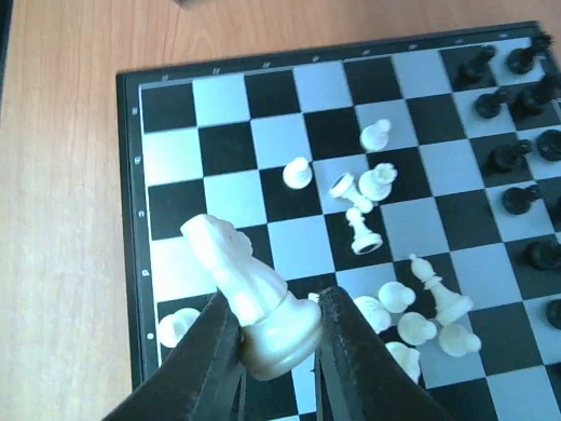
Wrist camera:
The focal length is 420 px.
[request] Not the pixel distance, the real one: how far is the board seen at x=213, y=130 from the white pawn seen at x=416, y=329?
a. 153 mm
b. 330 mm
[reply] a.
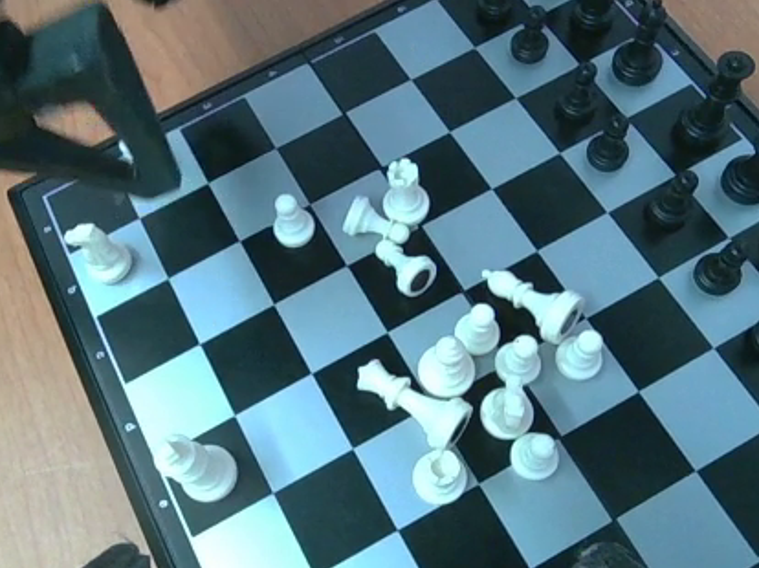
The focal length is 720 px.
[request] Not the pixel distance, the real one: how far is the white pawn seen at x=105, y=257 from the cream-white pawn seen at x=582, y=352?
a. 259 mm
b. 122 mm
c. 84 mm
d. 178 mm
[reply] d.
